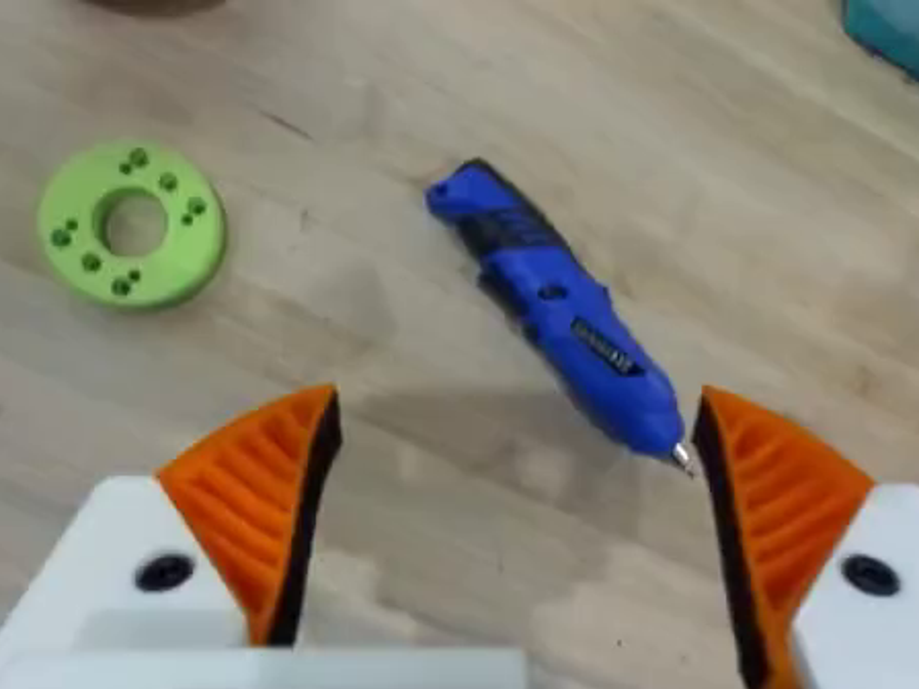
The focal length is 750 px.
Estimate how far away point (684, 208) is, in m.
0.484
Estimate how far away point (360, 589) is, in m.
0.428
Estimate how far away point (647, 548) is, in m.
0.465
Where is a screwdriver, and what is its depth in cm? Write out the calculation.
Position in the image: (561, 337)
Endpoints: (451, 172), (690, 472)
Size in the image = sqrt((690 - 451)^2 + (472 - 172)^2) = 384 px
True size ≈ 22.8 cm
Depth = focal length * true size / size in the image = 750 * 22.8 / 384 = 44.5 cm
